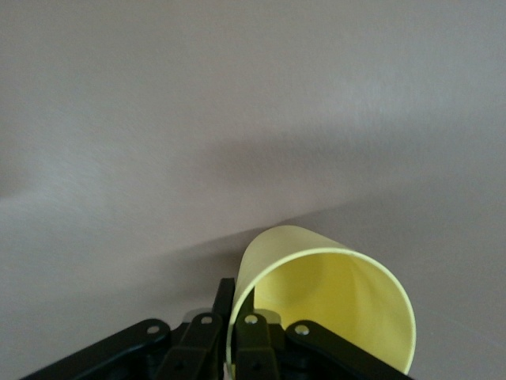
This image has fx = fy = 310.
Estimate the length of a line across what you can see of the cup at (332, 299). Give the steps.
True size: about 8.0 cm
Opposite edges: (232, 303), (408, 297)
Apparent size = sqrt((408 - 232)^2 + (303 - 297)^2) = 176 px
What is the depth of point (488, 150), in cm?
21.9
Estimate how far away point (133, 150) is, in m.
0.189
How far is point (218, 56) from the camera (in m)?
0.190
